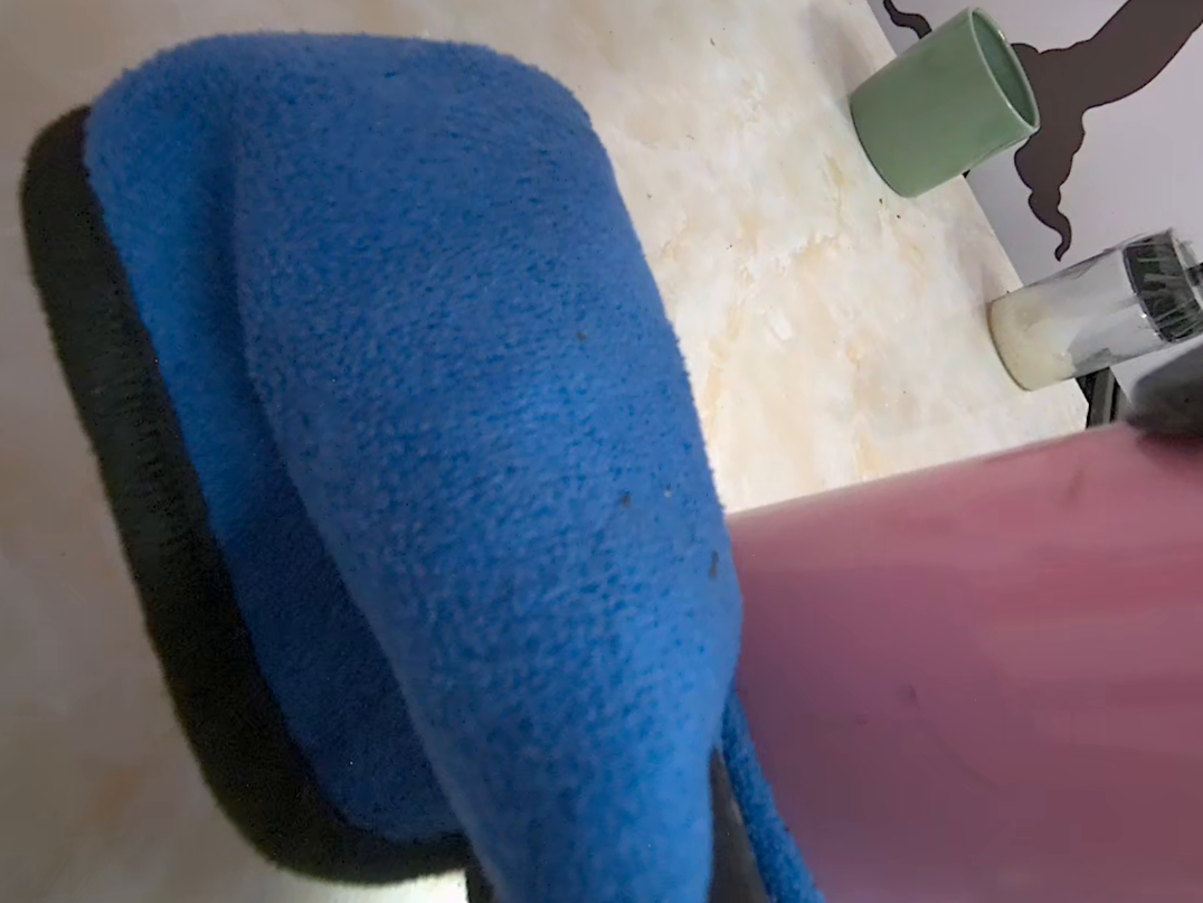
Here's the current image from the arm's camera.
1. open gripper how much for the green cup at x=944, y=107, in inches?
2.9 inches
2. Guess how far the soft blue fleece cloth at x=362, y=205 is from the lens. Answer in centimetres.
7.1 centimetres
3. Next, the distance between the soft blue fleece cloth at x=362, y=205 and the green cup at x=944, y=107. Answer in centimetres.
43.0 centimetres
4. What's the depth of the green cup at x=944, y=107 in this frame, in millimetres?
427 millimetres
